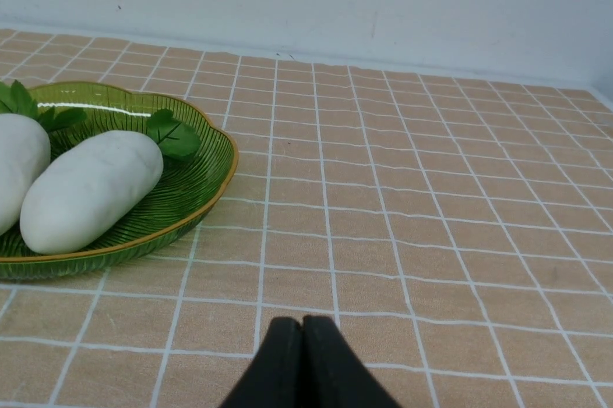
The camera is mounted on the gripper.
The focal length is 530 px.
Question: Is the green plate @ [180, 192] closer to the image's left edge than to its right edge?
Answer: yes

Question: Starting from the centre of the picture, which direction leads toward the green plate @ [180, 192], right or left?
Answer: left

